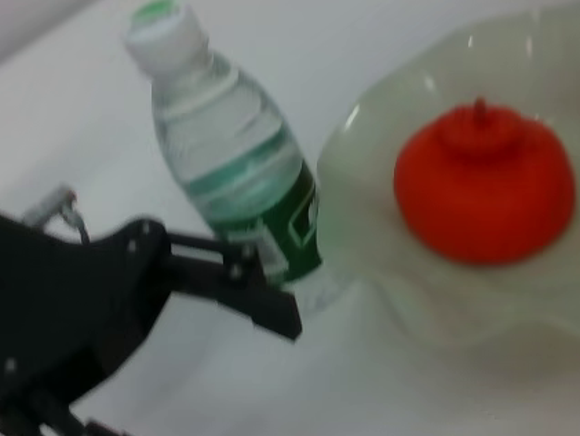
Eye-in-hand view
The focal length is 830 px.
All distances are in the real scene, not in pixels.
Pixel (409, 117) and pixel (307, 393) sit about 6.4in from each other.
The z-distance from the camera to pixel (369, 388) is 15.6in.
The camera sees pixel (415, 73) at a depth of 18.4in.
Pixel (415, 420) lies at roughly 14.8in from the camera.
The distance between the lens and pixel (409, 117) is 18.3in.
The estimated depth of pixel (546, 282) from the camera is 15.7in.
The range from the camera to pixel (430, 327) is 14.3in.
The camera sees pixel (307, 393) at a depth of 16.1in.
